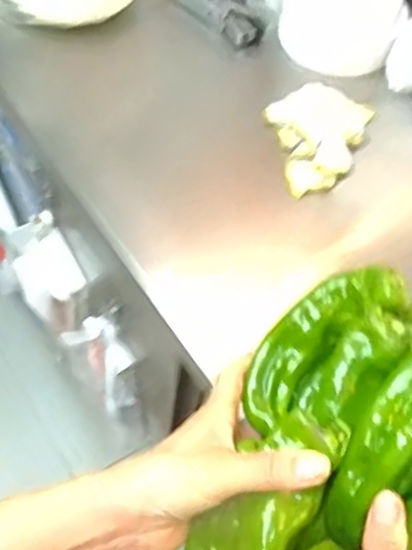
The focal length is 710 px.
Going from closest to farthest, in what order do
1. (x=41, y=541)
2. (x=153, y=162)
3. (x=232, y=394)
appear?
(x=41, y=541) → (x=232, y=394) → (x=153, y=162)

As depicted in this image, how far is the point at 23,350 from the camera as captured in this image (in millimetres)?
1723

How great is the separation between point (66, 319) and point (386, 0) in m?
0.65

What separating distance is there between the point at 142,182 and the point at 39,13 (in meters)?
0.27

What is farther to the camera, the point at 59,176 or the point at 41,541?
the point at 59,176

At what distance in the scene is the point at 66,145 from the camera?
1046mm

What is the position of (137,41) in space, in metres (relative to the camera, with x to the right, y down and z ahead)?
(-0.101, -0.334, 1.061)

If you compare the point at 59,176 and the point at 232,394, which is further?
the point at 59,176

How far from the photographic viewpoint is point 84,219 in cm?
102.6

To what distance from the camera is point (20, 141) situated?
1073 millimetres

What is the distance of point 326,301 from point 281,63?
0.66m

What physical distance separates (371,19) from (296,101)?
17.0 centimetres

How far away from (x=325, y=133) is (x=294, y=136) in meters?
0.04

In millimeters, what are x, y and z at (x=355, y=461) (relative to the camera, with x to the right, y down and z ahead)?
(82, 103, 385)

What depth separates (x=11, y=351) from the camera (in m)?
1.72

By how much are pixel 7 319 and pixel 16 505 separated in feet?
4.67

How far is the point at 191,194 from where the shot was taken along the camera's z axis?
97.6 cm

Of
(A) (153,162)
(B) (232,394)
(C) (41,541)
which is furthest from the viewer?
(A) (153,162)

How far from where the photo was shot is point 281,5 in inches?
42.44

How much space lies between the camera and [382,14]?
3.335 ft

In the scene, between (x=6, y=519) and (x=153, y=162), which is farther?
(x=153, y=162)

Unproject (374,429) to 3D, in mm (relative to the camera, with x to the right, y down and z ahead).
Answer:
(92, 85, 384)

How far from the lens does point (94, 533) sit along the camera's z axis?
0.38m
